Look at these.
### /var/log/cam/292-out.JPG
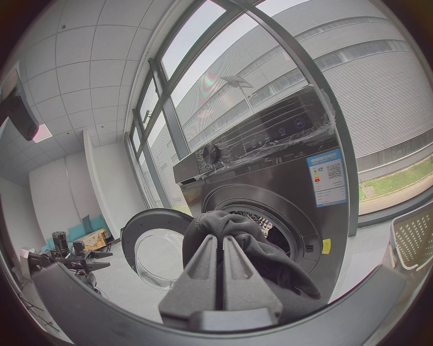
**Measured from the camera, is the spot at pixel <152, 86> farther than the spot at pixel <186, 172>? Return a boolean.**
true

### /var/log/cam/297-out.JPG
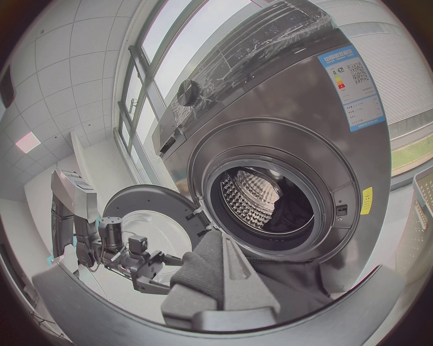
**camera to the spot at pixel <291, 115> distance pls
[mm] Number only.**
143

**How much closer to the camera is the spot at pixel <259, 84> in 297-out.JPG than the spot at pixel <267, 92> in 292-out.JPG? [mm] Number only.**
574

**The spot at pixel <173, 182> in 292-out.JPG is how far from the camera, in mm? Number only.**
2122

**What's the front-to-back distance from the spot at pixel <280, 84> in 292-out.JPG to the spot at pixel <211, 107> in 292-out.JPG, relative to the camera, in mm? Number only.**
463

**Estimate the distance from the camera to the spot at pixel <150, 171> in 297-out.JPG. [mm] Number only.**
2384

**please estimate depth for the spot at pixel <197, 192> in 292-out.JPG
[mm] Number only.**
466

